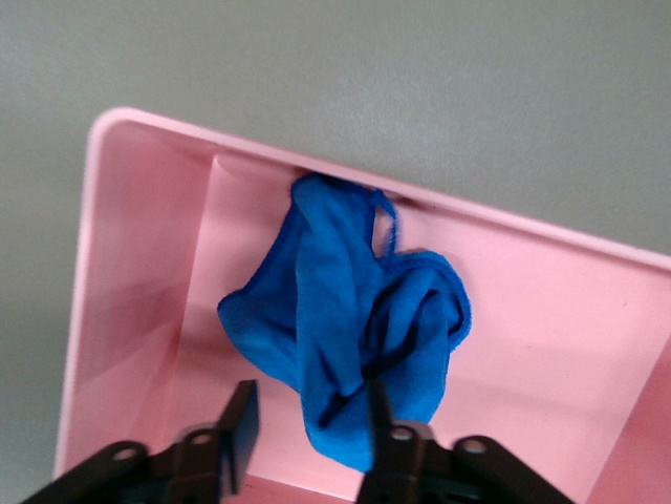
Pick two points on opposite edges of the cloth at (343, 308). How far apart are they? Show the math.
Actual size ≈ 13.1 cm
Edge pixels: (281, 231), (430, 416)
Size in the image = sqrt((430 - 281)^2 + (416 - 231)^2) = 238 px
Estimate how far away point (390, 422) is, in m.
0.12
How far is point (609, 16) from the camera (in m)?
0.21
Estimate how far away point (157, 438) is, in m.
0.28
